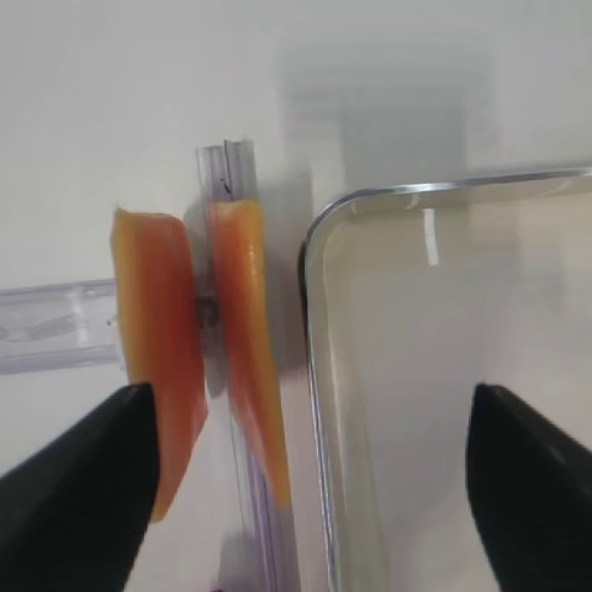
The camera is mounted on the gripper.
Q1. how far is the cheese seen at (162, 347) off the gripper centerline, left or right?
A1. 42 millimetres to the left, more or less.

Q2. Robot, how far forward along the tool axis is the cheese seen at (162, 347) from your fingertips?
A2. Roughly 49 millimetres ahead of the tips.

